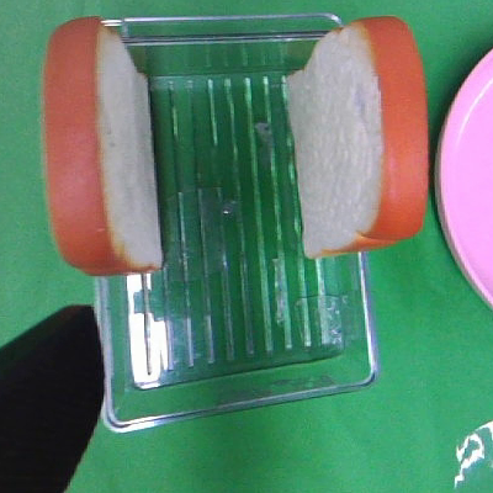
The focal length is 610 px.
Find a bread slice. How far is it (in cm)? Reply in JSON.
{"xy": [97, 112], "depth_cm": 21.6}
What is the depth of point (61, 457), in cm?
10.4
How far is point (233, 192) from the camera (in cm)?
35.4
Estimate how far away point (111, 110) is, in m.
0.230
